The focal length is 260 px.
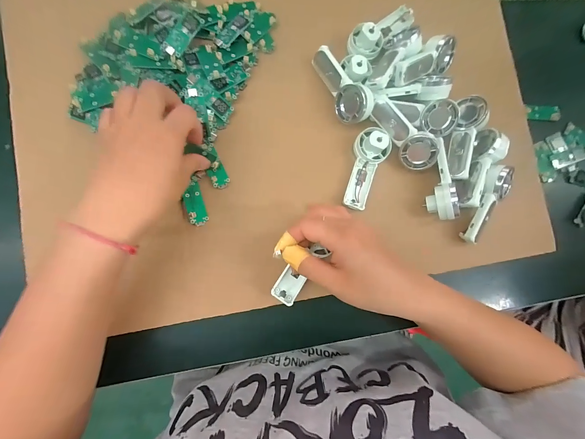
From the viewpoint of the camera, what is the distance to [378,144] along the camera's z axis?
27.5 cm

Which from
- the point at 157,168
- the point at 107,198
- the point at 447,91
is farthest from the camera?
the point at 447,91

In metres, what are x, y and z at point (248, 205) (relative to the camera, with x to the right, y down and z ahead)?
(-0.050, -0.016, 0.290)

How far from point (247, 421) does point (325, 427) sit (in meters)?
0.058

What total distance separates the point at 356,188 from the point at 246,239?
0.450 feet

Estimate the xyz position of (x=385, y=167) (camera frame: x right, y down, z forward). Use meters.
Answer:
(0.109, -0.060, 0.301)

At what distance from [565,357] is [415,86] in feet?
1.030

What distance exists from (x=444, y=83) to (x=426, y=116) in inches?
1.56

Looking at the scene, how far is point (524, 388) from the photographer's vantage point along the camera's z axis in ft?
0.795

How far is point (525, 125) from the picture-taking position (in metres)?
0.333

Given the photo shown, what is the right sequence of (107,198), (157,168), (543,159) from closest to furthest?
1. (107,198)
2. (157,168)
3. (543,159)

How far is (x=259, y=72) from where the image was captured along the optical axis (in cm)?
29.5

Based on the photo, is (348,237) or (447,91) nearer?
(348,237)

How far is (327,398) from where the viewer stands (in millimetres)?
206

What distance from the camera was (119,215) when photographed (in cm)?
18.0

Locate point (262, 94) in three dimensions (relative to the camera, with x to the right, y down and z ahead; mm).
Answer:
(-34, -144, 297)

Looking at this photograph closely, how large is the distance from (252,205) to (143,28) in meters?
0.224

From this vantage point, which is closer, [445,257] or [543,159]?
[445,257]

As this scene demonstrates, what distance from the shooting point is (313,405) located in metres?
0.202

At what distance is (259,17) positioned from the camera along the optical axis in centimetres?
29.5

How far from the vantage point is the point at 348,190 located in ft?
0.948

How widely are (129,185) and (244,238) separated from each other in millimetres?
129

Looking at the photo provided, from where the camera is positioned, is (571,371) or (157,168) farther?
(571,371)
